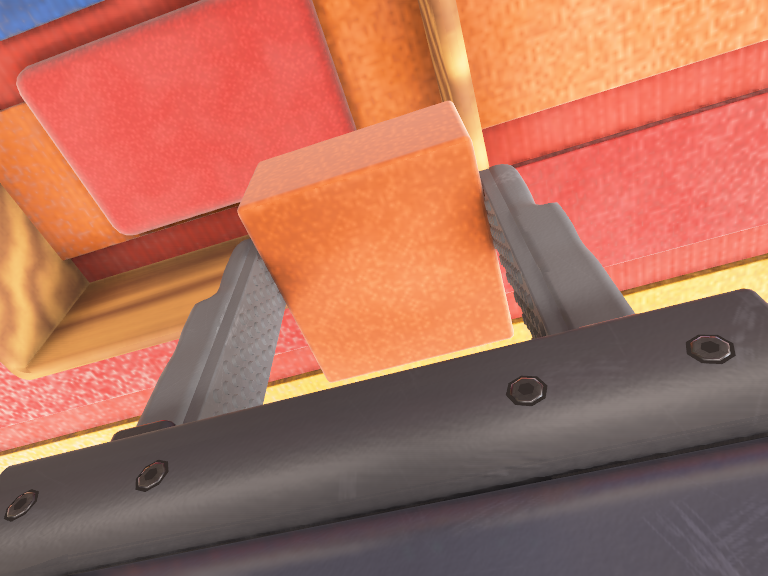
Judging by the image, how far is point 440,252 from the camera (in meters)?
0.145

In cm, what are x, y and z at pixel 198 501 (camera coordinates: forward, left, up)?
(6.3, 2.3, -2.6)

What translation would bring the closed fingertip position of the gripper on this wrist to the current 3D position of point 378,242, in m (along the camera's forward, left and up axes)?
(-0.012, 0.000, -0.004)

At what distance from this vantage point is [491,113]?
396 mm

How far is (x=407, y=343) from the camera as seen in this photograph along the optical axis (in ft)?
0.540

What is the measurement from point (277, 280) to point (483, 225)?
0.061 meters

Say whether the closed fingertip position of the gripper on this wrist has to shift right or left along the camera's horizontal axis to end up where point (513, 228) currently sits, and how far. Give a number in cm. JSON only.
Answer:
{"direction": "right", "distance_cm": 3.1}

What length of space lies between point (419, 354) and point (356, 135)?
2.83 inches

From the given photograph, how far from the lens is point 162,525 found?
6.1 cm

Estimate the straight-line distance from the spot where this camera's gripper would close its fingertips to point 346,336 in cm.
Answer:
3.5

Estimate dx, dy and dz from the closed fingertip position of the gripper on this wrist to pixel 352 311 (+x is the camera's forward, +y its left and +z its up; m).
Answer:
(0.001, 0.008, -0.024)

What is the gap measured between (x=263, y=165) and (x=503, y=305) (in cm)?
8.6

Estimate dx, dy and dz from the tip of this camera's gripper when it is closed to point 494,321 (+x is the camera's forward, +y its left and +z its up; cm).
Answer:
(0.5, -3.7, -2.7)

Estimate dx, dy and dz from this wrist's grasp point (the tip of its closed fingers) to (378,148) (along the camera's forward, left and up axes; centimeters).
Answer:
(-1.6, -0.1, 2.1)

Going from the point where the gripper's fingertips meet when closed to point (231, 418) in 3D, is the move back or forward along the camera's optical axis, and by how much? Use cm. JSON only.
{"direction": "back", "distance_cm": 8.2}

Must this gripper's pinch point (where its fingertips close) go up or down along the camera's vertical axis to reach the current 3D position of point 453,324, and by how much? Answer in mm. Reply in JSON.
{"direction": "down", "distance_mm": 28}

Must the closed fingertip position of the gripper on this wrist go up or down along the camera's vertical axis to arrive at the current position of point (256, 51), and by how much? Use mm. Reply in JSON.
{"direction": "up", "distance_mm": 143}

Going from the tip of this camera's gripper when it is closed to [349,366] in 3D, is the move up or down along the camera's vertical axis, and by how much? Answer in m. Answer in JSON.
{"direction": "down", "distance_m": 0.043}

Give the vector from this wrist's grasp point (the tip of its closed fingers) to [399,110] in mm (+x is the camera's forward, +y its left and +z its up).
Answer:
(237, -14, 119)

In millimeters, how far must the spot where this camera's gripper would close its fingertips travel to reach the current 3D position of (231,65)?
259
